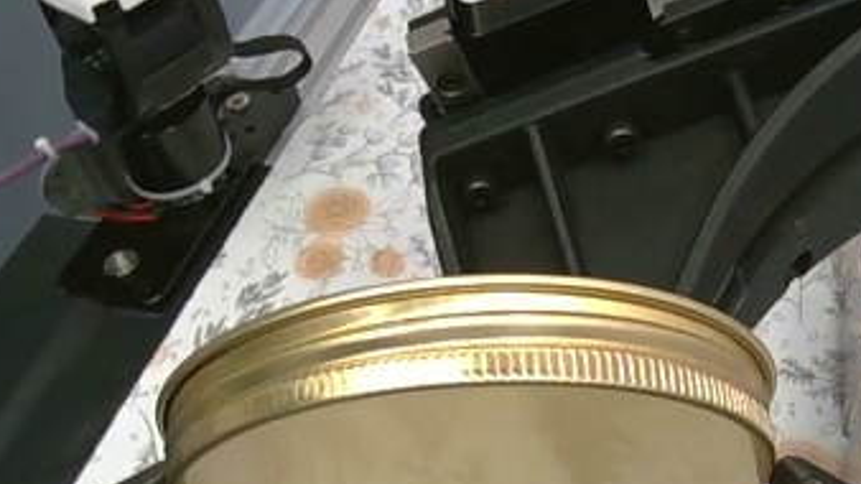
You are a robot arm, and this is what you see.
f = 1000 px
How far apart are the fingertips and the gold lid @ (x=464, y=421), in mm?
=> 41 millimeters.
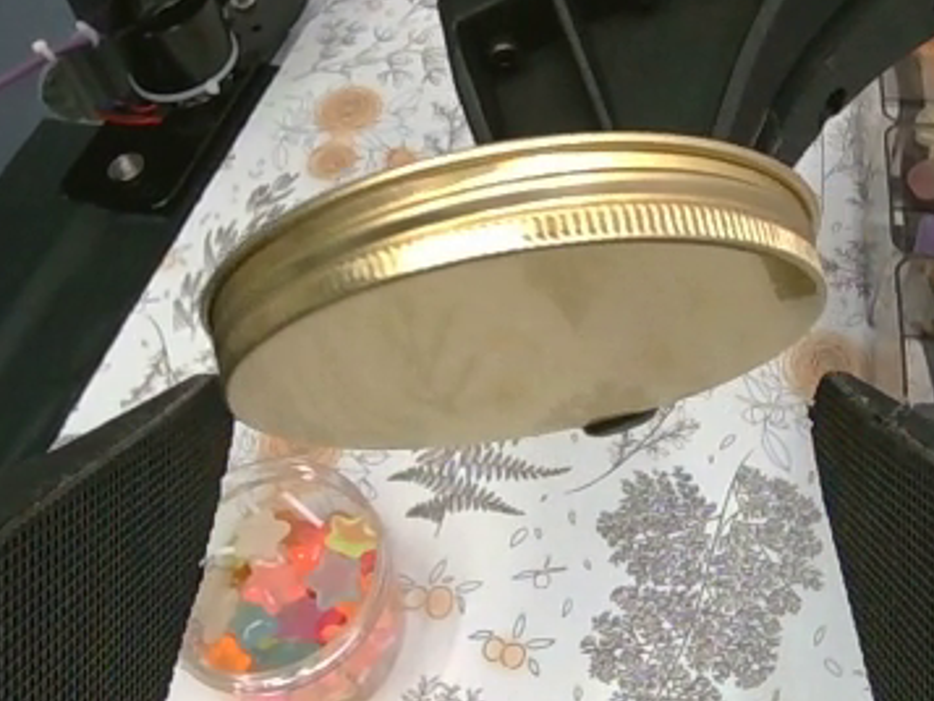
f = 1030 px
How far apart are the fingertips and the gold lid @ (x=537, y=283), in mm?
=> 39 millimeters.
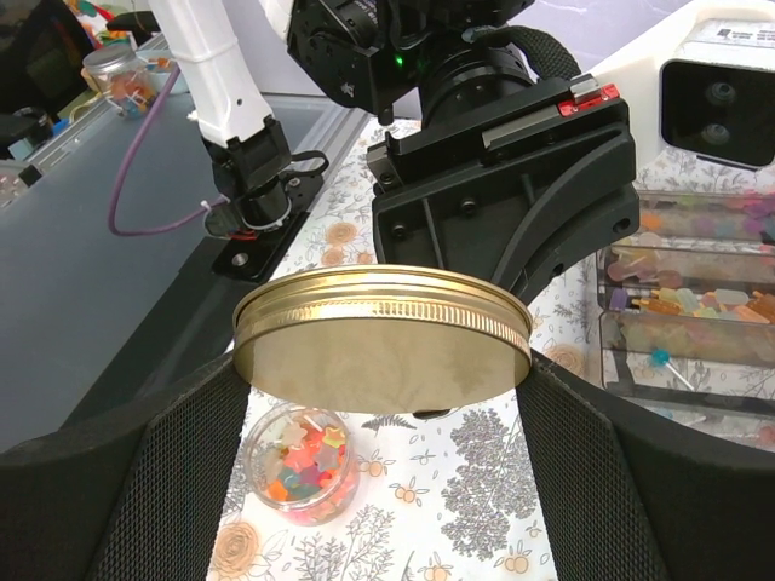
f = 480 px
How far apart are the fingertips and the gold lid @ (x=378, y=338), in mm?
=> 40 millimeters.
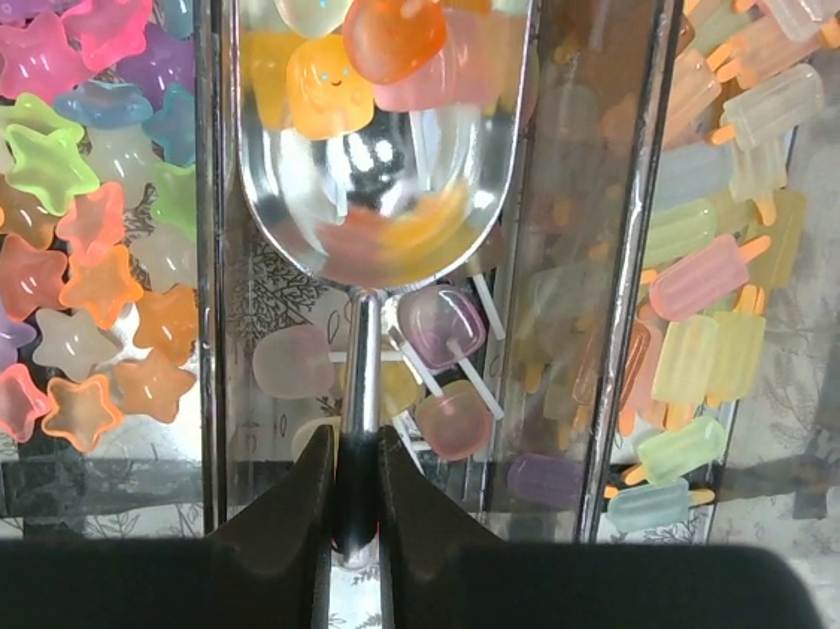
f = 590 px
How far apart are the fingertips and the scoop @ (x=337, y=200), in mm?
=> 61 millimeters.
